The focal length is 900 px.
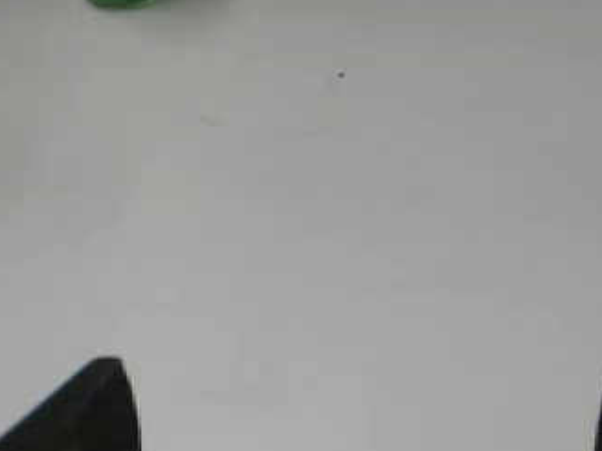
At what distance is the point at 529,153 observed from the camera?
17.00 inches

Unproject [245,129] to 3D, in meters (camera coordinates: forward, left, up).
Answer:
(0.468, 0.028, 0.050)

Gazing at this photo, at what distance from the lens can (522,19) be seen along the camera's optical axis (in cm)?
49.1

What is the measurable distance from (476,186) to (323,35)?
5.43 inches

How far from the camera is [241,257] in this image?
0.42 m

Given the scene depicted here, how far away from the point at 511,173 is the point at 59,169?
226 mm

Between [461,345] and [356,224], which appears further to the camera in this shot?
[356,224]

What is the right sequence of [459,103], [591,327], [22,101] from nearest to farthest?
[591,327] < [459,103] < [22,101]

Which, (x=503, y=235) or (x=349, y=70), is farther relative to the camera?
(x=349, y=70)

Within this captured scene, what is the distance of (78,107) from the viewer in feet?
1.62

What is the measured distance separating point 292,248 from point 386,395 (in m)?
0.09

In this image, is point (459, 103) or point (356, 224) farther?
point (459, 103)

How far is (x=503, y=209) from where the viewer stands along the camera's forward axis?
41.3 cm

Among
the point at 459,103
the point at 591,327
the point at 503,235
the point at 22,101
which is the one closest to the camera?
the point at 591,327

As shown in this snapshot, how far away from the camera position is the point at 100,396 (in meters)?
0.10

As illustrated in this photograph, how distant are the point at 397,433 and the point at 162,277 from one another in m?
0.13

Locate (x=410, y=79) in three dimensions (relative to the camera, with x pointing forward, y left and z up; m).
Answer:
(0.474, -0.058, 0.077)

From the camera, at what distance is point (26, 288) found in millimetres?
424

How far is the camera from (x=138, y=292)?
0.41 m

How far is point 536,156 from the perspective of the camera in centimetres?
43.0

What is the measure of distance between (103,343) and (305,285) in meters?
0.09

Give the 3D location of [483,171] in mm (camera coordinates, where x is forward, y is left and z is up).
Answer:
(429, -88, 26)

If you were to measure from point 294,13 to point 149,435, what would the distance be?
0.26m
